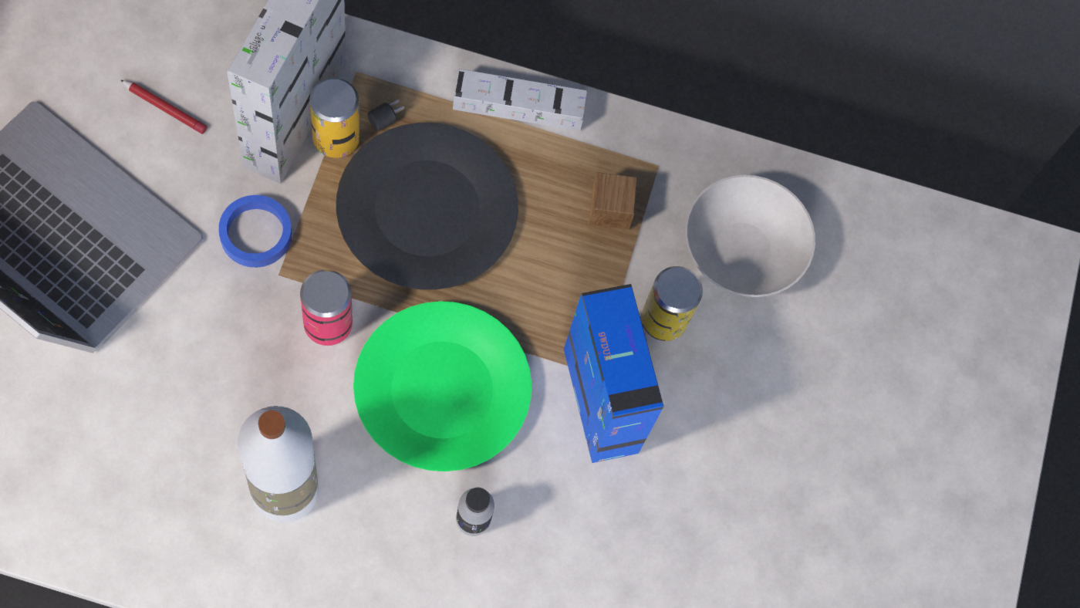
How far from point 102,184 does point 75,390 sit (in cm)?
29.2

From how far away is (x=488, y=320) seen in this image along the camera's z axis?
234.4 cm

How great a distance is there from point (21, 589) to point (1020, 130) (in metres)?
1.892

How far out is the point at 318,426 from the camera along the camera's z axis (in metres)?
2.297

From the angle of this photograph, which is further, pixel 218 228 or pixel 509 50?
pixel 509 50

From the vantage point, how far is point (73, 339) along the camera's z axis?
7.312ft

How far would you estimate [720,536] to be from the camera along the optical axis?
2.294m

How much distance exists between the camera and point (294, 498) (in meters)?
2.145

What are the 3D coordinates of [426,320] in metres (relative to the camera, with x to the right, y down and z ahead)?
(-0.154, 0.022, 2.344)

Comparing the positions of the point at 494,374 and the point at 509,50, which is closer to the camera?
the point at 494,374

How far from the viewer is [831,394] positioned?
2.377 metres

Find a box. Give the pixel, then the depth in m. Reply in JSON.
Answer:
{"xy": [283, 79], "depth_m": 2.190}

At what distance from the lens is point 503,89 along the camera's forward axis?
2.446 m

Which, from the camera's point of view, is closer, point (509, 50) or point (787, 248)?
point (787, 248)

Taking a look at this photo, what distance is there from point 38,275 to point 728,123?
4.198 feet

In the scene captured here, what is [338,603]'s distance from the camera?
2218 mm

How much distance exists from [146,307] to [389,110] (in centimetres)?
43.4

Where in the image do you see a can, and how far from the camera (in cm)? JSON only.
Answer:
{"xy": [326, 307], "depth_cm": 222.6}

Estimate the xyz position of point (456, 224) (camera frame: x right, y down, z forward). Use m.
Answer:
(-0.116, -0.110, 2.408)
